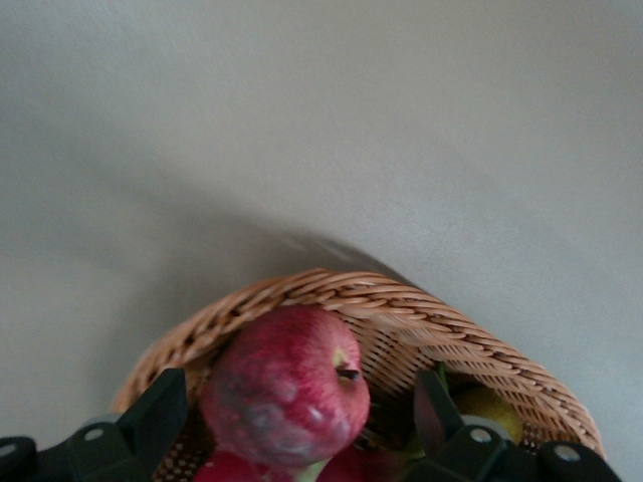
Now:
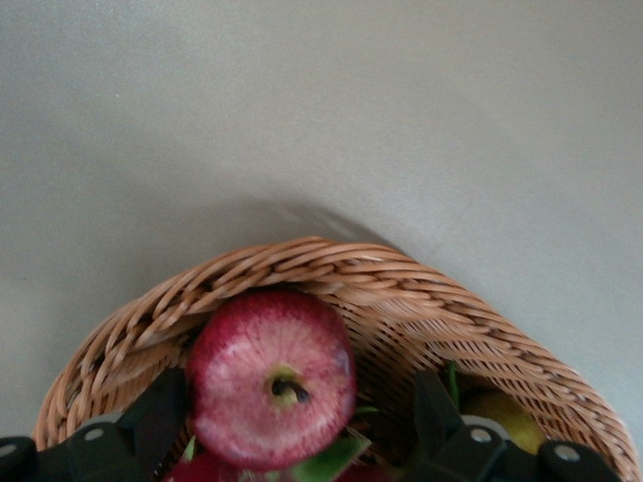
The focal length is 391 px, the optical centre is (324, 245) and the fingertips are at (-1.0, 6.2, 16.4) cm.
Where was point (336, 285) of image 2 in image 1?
[337, 305]
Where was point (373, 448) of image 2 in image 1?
[377, 440]
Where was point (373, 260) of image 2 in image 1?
[367, 285]
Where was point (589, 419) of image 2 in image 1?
[556, 406]
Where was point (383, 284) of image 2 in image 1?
[375, 303]
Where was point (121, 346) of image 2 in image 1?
[170, 362]
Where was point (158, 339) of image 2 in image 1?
[198, 355]
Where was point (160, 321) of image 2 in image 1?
[200, 341]
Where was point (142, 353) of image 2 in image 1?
[184, 367]
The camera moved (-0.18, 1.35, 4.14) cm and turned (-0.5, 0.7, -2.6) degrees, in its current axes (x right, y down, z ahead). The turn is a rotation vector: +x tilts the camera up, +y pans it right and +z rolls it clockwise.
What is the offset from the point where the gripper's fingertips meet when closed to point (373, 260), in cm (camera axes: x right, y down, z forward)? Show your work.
Match in image 1: (367, 285)
Lens distortion: small
Without the rotation = (367, 285) rotated by (0.5, -0.7, 2.6) degrees = (360, 283)
Parallax in y = 283 − 260 = 23 px
Pixels from centre = 283 − 245 = 38 px
Depth = (focal length × move down − pixels from centre × move ahead) / parallax = (391 × 1.35 − 38 × 4.14) / 23 = (527.85 − 157.32) / 23 = 370.53 / 23 = 16.1 cm
Right of the camera = (x − centre x) × depth / focal length = (373 − 324) × 16.1 / 391 = 2.0 cm
Down from the camera = (y − centre y) × depth / focal length = (260 − 245) × 16.1 / 391 = 0.6 cm
Offset = (right, down, depth) − fingertips = (2.0, 0.6, 16.1) − (-1.0, 6.2, 16.4) = (3.0, -5.6, -0.3) cm
Would closing now pinch that exact spot? no
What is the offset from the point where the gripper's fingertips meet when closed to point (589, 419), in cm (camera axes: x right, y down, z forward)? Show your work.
Match in image 1: (556, 406)
Lens distortion: small
Without the rotation = (556, 406) rotated by (0.5, -0.7, 2.6) degrees = (541, 411)
Parallax in x = 541 − 589 = -48 px
Pixels from centre = 541 − 324 = 217 px
Depth = (focal length × move right − pixels from centre × move ahead) / parallax = (391 × (-0.18) − 217 × 4.14) / (-48) = (-70.38 − 898.38) / (-48) = -968.76 / (-48) = 20.2 cm
Right of the camera ≈ 13.8 cm
Down from the camera ≈ 9.1 cm
Offset = (right, down, depth) − fingertips = (13.8, 9.1, 20.2) − (-1.0, 6.2, 16.4) = (14.8, 2.9, 3.8) cm
Would closing now pinch that exact spot? no
